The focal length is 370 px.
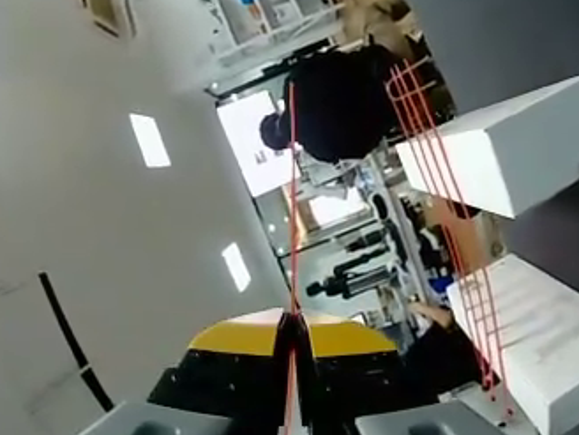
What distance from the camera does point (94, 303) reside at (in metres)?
2.15

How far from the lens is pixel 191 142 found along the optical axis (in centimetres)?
495.8

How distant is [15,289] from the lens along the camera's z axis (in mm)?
1533

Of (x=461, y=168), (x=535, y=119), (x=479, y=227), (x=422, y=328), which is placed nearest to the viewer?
(x=535, y=119)

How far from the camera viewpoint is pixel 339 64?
4.815ft

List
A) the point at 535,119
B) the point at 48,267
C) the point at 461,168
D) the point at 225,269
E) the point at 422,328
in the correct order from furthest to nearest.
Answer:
the point at 225,269, the point at 422,328, the point at 48,267, the point at 461,168, the point at 535,119

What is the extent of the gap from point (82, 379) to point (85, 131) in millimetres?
1884

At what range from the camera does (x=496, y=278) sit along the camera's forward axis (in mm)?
429

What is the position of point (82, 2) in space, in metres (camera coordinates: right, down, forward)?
(-2.139, -2.059, 2.864)

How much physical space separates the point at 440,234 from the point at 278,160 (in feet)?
8.22

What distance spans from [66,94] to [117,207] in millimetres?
1004

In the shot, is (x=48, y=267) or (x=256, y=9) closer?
(x=48, y=267)

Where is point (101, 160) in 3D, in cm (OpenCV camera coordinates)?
(-154.6, -42.0, 275.7)

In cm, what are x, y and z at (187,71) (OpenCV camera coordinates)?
(-138.5, -192.2, 459.9)

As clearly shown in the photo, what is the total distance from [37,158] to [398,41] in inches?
87.57

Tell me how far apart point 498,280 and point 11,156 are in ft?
7.77

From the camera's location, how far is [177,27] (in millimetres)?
4442

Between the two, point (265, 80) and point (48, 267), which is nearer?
point (48, 267)

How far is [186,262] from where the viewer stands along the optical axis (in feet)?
12.10

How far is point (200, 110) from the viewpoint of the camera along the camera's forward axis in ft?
18.94

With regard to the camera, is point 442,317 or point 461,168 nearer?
point 461,168

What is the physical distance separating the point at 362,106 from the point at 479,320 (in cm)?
124.5

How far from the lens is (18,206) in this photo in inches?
68.36
